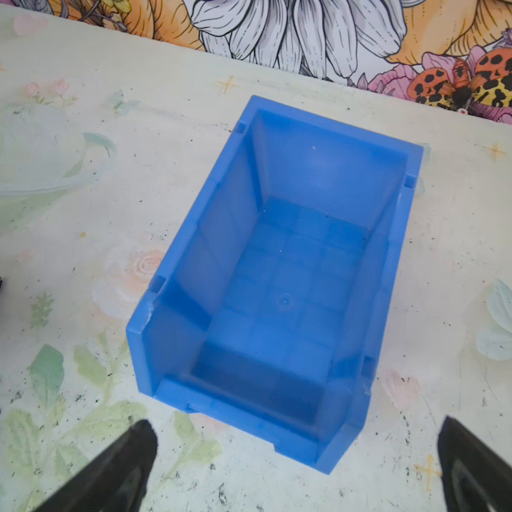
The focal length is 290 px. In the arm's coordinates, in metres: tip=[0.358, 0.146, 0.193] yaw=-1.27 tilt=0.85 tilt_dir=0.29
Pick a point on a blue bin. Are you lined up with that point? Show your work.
Blue bin: pixel (257, 324)
Spot straight below the gripper: (290, 405)
Error right in the image ≈ -0.034 m
Error up in the image ≈ 0.070 m
Image right, in the arm's axes = (cos(yaw), sin(yaw)) = (cos(-1.27), sin(-1.27)) = (0.296, -0.955)
Image up, in the arm's axes = (-sin(yaw), cos(yaw)) = (0.955, 0.296)
Move = error right × image right + error up × image up = -0.034 × (0.296, -0.955) + 0.070 × (0.955, 0.296) = (0.057, 0.053) m
Target = tip + move = (0.358, 0.146) + (0.057, 0.053) = (0.415, 0.199) m
Length of the move = √(0.057² + 0.053²) = 0.078 m
Lined up (within 0.02 m)? 0.078 ≥ 0.02, so no
